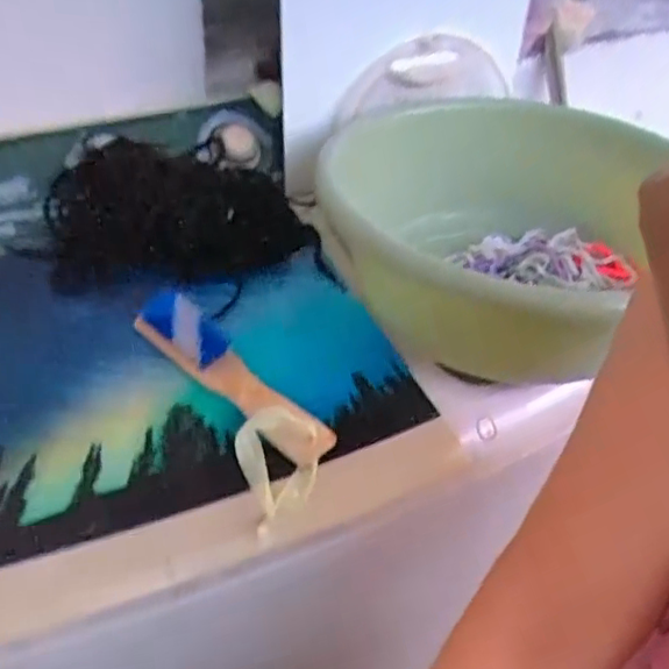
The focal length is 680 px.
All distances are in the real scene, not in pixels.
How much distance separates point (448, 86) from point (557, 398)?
36.5 cm

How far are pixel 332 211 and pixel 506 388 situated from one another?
0.267 metres

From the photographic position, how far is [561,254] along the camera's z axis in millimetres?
680

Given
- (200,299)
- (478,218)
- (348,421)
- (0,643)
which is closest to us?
(0,643)

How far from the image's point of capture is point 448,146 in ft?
2.524

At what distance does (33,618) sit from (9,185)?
1.383 feet

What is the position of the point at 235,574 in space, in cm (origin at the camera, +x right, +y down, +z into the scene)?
(-7.2, 17.5, 49.7)

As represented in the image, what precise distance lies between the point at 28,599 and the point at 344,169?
0.479m

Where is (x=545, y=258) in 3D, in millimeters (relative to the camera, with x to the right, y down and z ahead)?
(208, -75, 670)

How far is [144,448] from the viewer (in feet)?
1.739

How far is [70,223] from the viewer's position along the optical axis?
68.0cm

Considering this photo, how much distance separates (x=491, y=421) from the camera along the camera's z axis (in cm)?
59.5

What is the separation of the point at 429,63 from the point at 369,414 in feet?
1.313

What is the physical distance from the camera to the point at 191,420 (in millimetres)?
549

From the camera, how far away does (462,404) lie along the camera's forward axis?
0.589 metres

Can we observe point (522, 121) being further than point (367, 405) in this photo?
Yes

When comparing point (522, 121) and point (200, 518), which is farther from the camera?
point (522, 121)

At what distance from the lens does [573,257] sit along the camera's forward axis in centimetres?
68.0

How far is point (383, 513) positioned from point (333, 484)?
4.8 centimetres

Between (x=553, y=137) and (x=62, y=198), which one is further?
(x=553, y=137)

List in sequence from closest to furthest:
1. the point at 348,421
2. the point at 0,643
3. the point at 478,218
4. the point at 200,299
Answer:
the point at 0,643, the point at 348,421, the point at 200,299, the point at 478,218

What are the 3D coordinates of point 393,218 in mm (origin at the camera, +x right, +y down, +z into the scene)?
(67, -130, 762)

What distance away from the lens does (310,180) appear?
73.5cm
